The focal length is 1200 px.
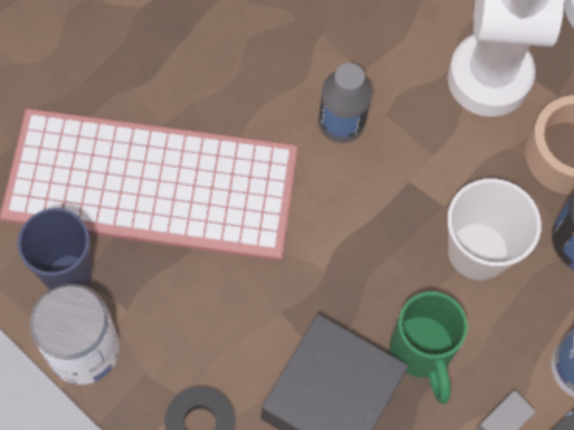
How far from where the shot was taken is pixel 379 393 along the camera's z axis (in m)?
1.159

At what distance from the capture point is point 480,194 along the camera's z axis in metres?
1.228

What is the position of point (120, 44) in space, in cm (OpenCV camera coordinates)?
(-18.8, -19.3, 135.0)

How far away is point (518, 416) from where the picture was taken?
118.6 cm

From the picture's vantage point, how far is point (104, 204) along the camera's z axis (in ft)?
4.145

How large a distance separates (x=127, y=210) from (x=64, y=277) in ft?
0.455

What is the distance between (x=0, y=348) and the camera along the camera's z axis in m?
1.990

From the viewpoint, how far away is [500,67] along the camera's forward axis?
1.262m

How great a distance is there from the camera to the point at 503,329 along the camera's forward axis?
124.6cm

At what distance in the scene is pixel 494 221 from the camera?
49.96 inches

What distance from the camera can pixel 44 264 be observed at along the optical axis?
1229 mm

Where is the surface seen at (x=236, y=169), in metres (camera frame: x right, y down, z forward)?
(-0.054, -0.048, 1.282)

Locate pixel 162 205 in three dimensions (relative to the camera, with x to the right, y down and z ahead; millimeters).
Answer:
(-132, -10, 1265)
